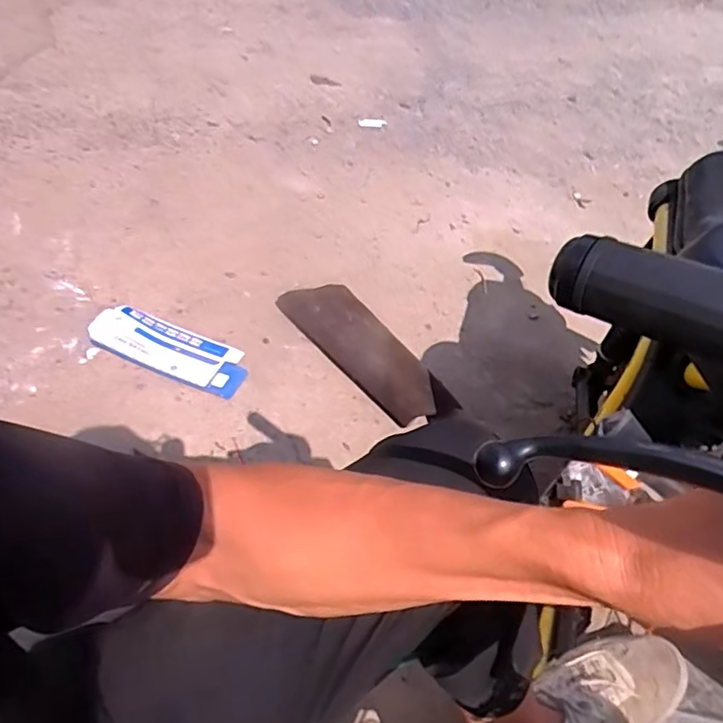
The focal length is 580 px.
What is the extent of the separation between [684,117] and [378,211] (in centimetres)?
151.3

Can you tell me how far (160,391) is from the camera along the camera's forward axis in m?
1.333

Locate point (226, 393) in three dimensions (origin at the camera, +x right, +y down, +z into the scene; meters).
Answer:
(-0.317, 0.076, 1.350)

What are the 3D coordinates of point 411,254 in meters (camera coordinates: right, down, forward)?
(0.150, -0.321, 1.726)

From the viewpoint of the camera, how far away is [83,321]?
1.404 m

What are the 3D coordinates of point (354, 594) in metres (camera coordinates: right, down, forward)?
(-0.004, 0.130, 0.322)

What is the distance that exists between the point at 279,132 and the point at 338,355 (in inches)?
41.52

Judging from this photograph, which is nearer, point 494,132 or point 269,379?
point 269,379

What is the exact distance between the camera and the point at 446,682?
0.505 meters

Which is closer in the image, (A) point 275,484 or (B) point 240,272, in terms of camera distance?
(A) point 275,484

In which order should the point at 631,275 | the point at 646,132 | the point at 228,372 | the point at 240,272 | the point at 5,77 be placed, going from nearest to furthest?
the point at 631,275, the point at 228,372, the point at 240,272, the point at 5,77, the point at 646,132

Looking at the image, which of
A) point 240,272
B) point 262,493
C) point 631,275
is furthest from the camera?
point 240,272

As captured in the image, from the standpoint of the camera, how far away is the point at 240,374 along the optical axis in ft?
4.483

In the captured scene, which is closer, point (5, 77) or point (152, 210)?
point (152, 210)

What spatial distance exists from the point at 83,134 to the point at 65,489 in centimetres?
200.6

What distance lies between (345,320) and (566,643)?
2.973ft

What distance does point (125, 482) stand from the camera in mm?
304

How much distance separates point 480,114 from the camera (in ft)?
7.425

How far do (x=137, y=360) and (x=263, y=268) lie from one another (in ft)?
1.506

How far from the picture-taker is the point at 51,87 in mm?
1981

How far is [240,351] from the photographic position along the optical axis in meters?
1.398

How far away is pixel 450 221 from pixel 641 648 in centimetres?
140.9

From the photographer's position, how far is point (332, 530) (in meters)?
0.317
